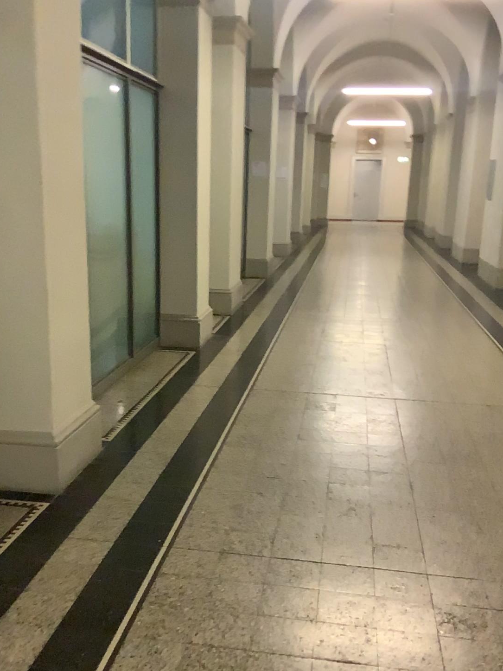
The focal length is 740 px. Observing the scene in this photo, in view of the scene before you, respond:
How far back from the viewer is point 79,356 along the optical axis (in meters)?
3.72

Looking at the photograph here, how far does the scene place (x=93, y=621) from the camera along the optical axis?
2417 mm

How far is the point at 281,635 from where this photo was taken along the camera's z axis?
94.2 inches

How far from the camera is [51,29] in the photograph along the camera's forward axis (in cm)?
327

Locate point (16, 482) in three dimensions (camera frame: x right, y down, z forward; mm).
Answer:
(-1110, 693, 3437)

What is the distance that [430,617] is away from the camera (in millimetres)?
2517

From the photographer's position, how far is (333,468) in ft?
12.7

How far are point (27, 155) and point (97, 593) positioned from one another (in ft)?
6.02

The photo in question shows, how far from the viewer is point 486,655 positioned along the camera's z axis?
2.32 m

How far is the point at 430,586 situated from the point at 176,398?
8.27 feet

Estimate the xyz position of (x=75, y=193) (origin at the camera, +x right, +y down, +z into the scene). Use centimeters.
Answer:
(-83, -67, 350)

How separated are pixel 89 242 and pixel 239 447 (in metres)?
1.38

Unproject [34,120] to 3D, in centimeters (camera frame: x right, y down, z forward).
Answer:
(-92, -91, 315)

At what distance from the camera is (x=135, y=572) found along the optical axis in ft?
9.03

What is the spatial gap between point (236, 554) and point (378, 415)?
2057 millimetres

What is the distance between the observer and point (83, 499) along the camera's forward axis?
11.1 ft
